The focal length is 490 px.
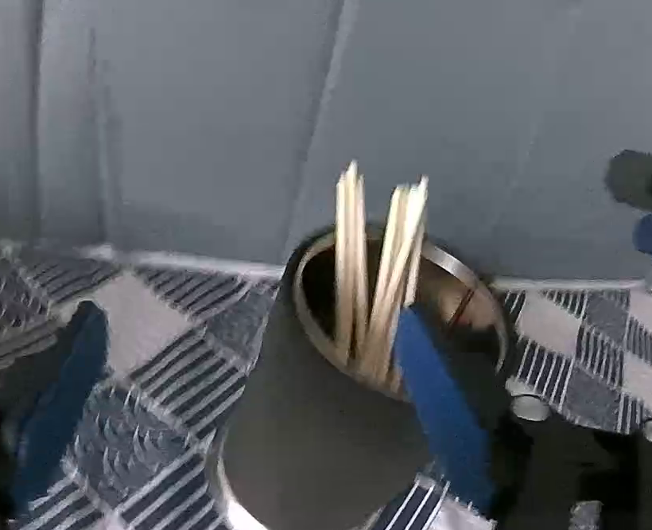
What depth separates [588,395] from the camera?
43.0cm

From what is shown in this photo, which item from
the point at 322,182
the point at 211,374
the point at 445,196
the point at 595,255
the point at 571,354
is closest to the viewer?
the point at 211,374

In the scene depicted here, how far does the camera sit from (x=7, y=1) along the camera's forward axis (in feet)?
0.782

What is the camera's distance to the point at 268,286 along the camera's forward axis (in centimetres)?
42.7

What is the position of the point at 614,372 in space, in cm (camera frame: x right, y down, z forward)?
(32.0, 12.9, 46.6)

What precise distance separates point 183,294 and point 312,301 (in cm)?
19.3

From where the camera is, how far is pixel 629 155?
15.3 centimetres

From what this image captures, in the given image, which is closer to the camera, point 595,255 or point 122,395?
point 122,395

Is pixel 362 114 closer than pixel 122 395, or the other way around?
pixel 122 395

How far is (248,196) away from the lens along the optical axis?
38.0cm

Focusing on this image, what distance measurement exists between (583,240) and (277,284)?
35.0 centimetres

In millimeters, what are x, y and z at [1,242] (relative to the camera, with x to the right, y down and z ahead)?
(-276, -10, 354)

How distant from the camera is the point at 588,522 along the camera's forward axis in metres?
0.313

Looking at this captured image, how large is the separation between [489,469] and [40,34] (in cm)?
34.0

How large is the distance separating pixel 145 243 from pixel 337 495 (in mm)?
269

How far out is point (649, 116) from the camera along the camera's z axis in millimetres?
411

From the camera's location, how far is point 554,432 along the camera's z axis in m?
0.081

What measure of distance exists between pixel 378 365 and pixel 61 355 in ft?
0.572

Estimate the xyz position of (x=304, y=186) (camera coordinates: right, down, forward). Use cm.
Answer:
(-1.6, -6.2, 38.4)

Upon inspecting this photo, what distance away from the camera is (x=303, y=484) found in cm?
21.7

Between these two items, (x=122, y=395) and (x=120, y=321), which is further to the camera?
(x=120, y=321)

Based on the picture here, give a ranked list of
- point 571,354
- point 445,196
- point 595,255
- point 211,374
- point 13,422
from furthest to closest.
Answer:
point 595,255 > point 571,354 > point 445,196 > point 211,374 > point 13,422

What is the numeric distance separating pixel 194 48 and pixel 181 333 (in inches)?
8.15
